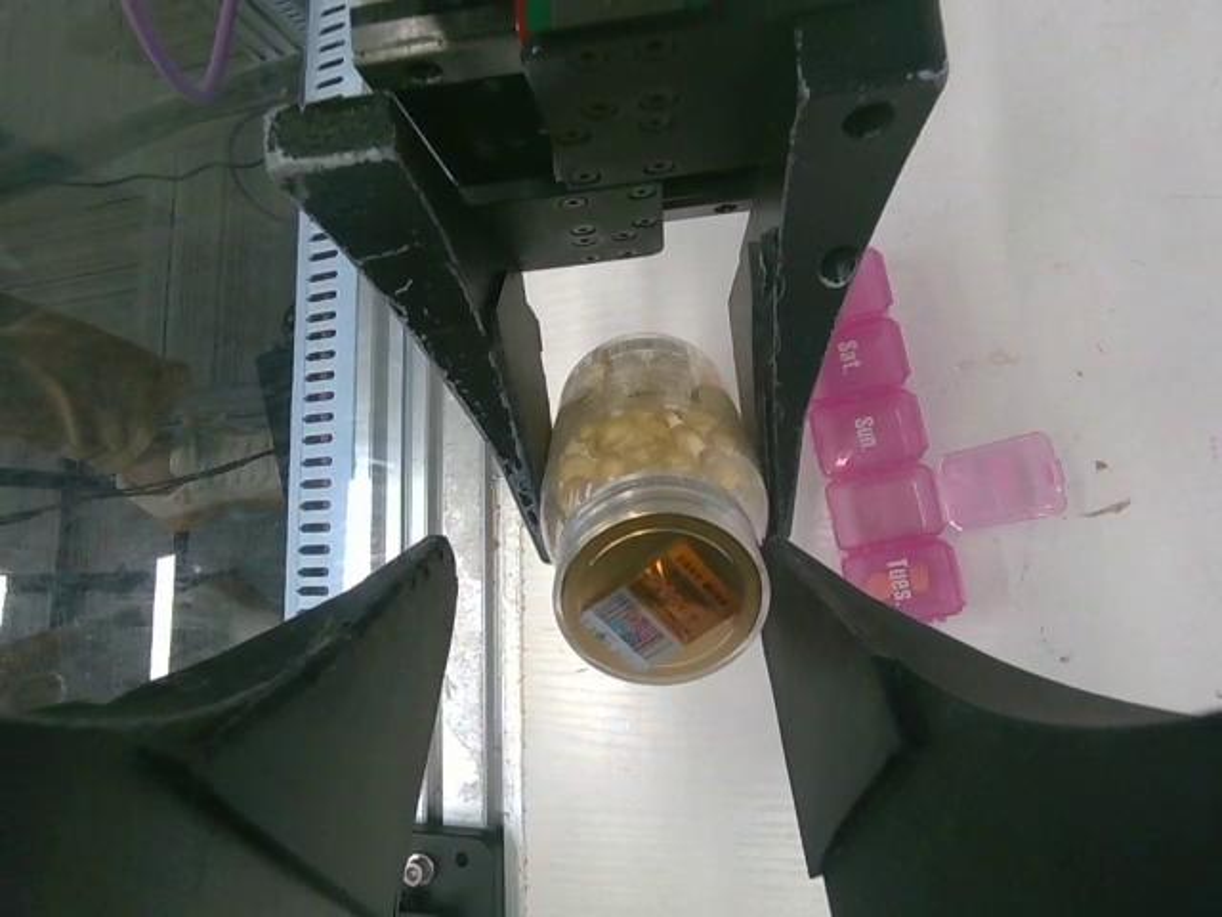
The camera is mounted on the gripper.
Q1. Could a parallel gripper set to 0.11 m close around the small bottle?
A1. Yep

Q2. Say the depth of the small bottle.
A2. The estimated depth of the small bottle from the camera is 0.132 m.

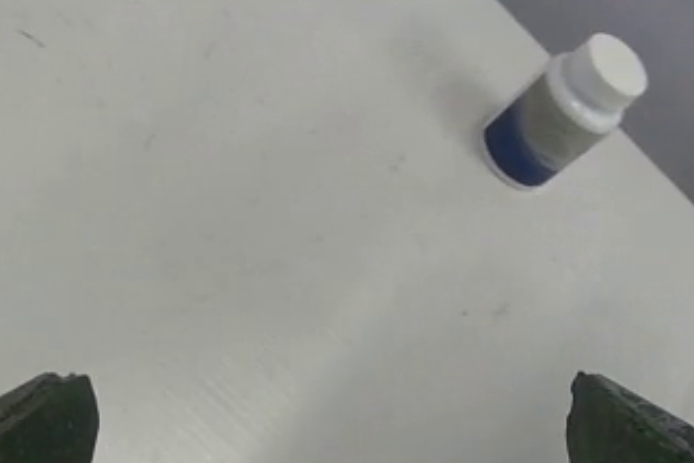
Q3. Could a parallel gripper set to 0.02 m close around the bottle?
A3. Nope

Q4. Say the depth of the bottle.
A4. The estimated depth of the bottle from the camera is 0.431 m.

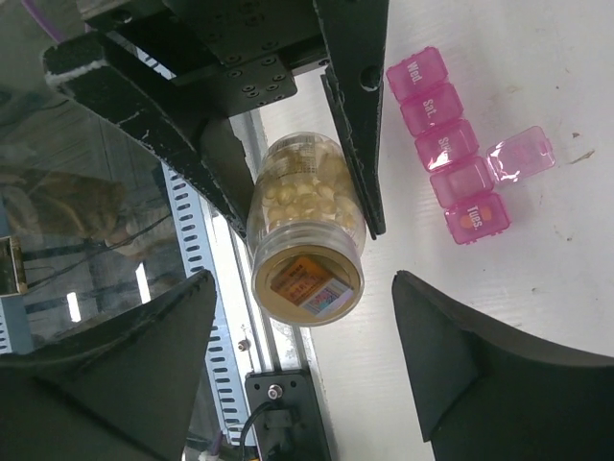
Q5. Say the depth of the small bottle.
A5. The estimated depth of the small bottle from the camera is 0.129 m.

